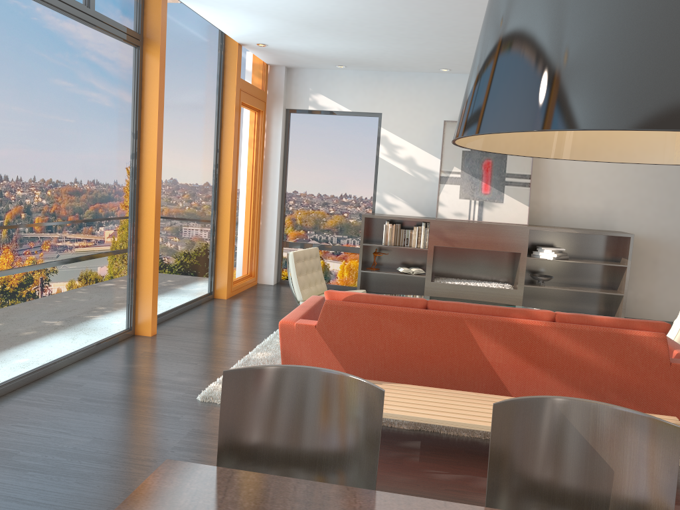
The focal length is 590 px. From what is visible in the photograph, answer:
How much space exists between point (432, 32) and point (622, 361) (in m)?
3.97

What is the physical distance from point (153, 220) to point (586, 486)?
4.55 m

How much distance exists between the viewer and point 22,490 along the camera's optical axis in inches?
109

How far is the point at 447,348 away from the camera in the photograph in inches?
142

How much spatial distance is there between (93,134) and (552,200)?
5.90 m

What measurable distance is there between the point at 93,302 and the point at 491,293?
15.9 ft

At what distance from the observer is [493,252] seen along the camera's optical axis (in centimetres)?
757

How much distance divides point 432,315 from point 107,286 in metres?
2.97

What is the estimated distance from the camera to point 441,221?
25.0 ft

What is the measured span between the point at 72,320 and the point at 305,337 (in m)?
2.06

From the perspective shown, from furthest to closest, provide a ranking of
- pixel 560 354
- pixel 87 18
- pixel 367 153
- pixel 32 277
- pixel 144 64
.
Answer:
pixel 367 153 > pixel 144 64 > pixel 87 18 > pixel 32 277 > pixel 560 354

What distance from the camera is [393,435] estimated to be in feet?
12.0

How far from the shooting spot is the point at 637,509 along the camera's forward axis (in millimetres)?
1577

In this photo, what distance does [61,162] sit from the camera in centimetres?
433

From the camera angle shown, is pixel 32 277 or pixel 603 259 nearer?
pixel 32 277

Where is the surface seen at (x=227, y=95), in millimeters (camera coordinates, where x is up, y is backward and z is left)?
(1884, -7178, 1372)

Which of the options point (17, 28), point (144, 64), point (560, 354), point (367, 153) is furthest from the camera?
point (367, 153)

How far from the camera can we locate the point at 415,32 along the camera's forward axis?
6.09 m

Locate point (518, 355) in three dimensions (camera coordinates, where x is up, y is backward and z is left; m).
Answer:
(-0.64, -3.55, -1.08)

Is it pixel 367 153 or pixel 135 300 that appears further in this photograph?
pixel 367 153

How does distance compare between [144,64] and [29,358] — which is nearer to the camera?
[29,358]

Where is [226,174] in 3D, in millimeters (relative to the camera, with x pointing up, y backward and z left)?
(934, -7277, 1399)

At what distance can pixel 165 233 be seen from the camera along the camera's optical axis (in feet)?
19.9
